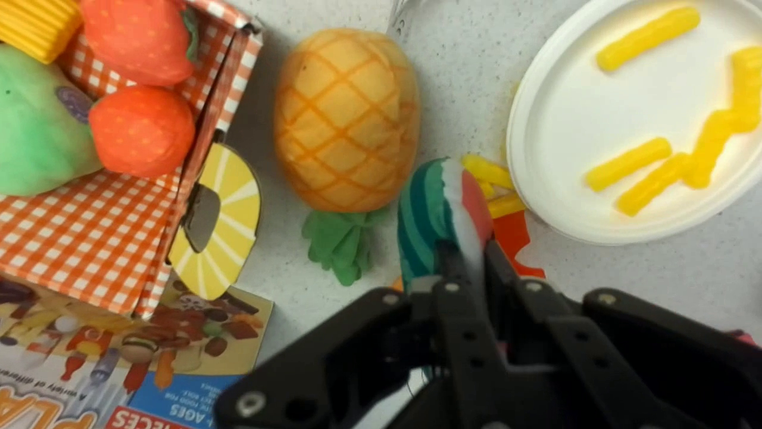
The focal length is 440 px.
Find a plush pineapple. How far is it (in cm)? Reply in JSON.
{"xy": [348, 122], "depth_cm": 20.9}
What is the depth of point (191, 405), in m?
0.27
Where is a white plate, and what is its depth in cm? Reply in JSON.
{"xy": [624, 112], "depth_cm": 27.6}
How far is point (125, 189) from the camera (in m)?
0.29
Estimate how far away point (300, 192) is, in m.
0.24
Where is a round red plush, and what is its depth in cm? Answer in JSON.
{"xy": [143, 131], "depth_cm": 23.1}
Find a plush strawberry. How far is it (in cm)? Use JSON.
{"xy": [140, 39], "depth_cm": 20.8}
